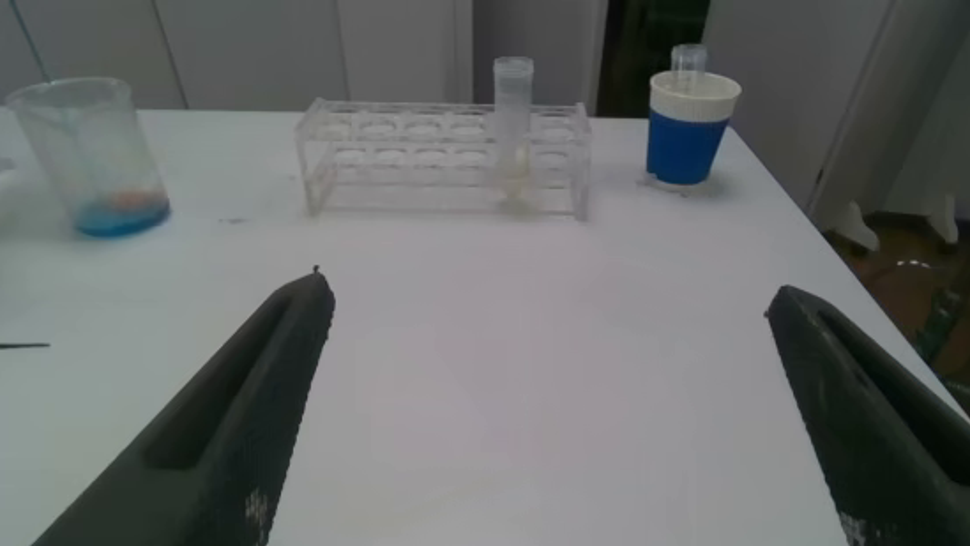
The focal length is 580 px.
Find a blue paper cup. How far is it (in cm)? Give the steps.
Location: (689, 115)
Opposite edges: (691, 183), (696, 81)
Size in pixels = √((696 − 691)² + (183 − 81)²) = 102 px
Physical size ≈ 9.1 cm
Distance from the camera = focal length × physical size / size in pixels = 580 × 9.1 / 102 = 51.7 cm
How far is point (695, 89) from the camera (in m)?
0.517
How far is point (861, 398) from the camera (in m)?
0.089
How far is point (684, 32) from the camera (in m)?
2.397
